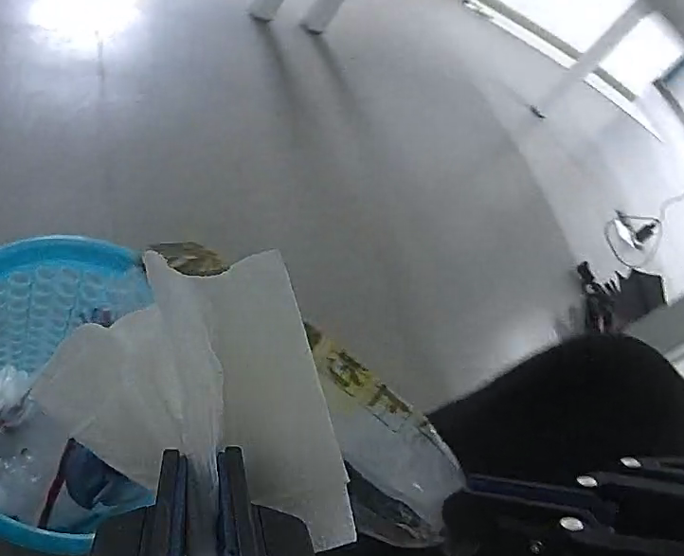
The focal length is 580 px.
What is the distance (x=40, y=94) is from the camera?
0.86m

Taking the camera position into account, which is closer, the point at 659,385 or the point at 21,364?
the point at 659,385

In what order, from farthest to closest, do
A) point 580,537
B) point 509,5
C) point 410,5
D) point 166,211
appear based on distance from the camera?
point 509,5 > point 410,5 > point 166,211 > point 580,537

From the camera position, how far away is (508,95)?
1996mm

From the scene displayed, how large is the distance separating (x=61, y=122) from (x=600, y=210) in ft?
5.71

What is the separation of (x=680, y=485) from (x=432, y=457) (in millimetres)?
97

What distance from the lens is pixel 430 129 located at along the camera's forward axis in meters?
1.49

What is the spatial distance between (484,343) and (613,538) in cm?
100.7

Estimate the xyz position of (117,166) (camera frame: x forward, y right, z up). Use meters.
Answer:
(0.861, -0.347, 0.183)

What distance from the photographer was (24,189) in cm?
74.4

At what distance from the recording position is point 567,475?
0.29m

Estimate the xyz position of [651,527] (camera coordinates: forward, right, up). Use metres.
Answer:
(0.169, 0.113, -0.080)

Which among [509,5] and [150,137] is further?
[509,5]

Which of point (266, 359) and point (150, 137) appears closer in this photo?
point (266, 359)

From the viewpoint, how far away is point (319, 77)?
4.372 ft

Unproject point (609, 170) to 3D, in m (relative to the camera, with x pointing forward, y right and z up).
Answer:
(2.249, 1.147, 0.457)

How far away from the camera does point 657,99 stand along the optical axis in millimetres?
4154

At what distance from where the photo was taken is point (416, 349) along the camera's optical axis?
1008 mm

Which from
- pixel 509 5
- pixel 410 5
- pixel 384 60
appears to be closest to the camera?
pixel 384 60

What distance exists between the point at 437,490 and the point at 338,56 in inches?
55.75

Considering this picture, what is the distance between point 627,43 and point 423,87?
2.30m

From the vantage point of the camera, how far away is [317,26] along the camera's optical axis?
1431 mm

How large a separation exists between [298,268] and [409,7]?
146.4cm
